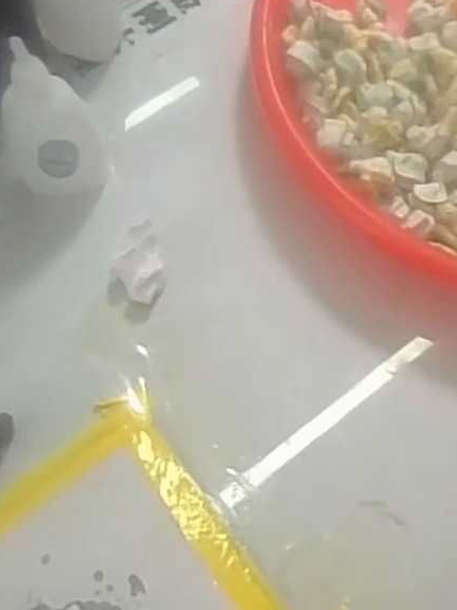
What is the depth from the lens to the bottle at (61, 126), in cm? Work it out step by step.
Edge pixels: (17, 38), (70, 196)
Actual size across the view ≈ 7.8 cm
Size in pixels = √((70 − 17)² + (196 − 38)²) = 167 px
Focal length ≈ 760 px
Distance = focal length × actual size / size in pixels = 760 × 7.8 / 167 = 35.5 cm
